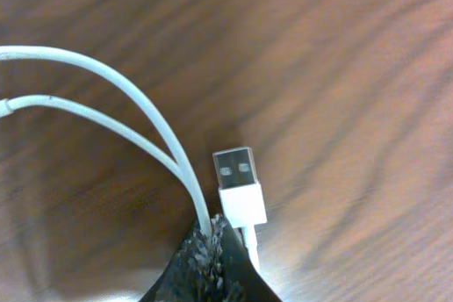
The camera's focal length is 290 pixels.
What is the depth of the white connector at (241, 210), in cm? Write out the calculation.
True span ≈ 1.4 cm
Opposite edges: (224, 214), (264, 206)
Span in pixels = sqrt((264 - 224)^2 + (214 - 206)^2) = 41 px
Distance from the camera = focal length * true span / span in pixels = 290 * 1.4 / 41 = 9.9 cm
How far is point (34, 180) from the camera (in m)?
0.090
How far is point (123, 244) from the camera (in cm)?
9.7
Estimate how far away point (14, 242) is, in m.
0.091
